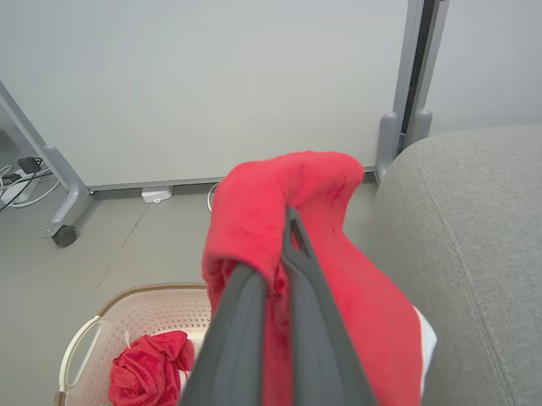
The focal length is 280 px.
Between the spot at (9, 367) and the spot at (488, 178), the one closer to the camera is the spot at (488, 178).
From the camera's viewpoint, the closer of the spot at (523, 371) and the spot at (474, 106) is the spot at (523, 371).
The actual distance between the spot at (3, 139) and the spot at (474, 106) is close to 220 cm.
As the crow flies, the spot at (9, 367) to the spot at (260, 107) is 81 cm.
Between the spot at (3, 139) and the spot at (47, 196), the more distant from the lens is the spot at (3, 139).
